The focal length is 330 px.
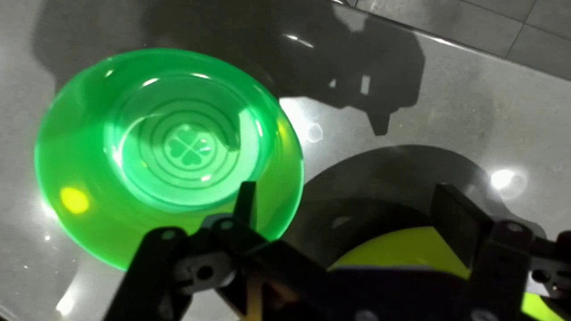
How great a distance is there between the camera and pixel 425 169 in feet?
0.75

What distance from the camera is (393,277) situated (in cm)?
9.3

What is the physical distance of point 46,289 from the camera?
23.0cm

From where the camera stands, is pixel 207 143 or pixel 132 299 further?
pixel 207 143

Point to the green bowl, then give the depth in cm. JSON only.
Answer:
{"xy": [182, 134], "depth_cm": 19.1}

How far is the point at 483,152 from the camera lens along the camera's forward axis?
0.753 ft

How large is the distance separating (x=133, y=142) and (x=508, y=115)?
239 millimetres

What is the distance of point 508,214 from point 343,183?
0.463 feet

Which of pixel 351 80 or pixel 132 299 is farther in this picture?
pixel 351 80

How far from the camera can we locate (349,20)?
183 millimetres

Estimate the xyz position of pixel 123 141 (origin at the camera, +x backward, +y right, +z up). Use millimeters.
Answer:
(-187, -93, 12)

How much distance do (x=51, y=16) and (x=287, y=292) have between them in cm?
17.9

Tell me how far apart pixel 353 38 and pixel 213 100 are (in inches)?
3.44

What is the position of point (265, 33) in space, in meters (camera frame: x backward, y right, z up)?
(-0.180, -0.012, 0.071)

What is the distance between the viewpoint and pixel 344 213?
9.30 inches

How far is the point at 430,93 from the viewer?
0.677 ft

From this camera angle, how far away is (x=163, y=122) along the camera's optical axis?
0.614 feet

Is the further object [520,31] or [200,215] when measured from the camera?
[520,31]
